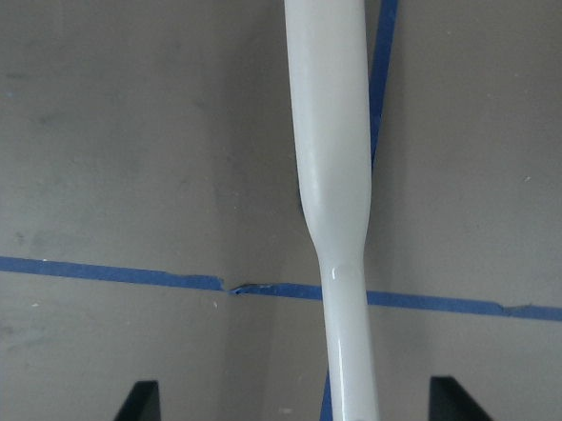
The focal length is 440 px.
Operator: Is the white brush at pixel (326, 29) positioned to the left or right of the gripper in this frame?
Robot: Right.
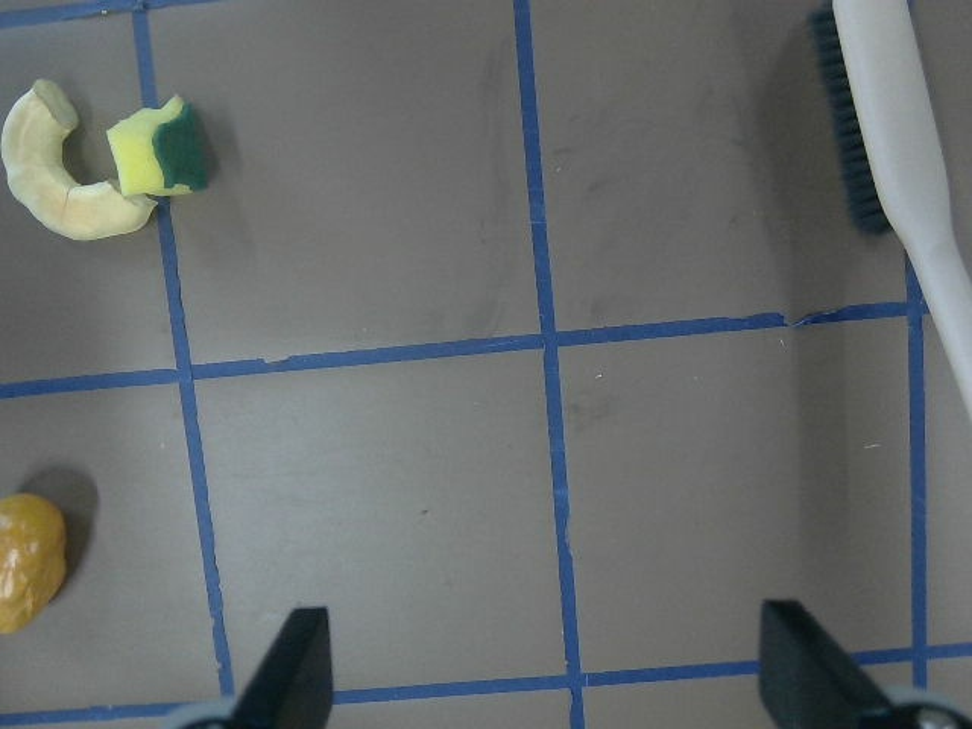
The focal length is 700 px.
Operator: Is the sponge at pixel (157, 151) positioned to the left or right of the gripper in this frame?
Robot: Left.
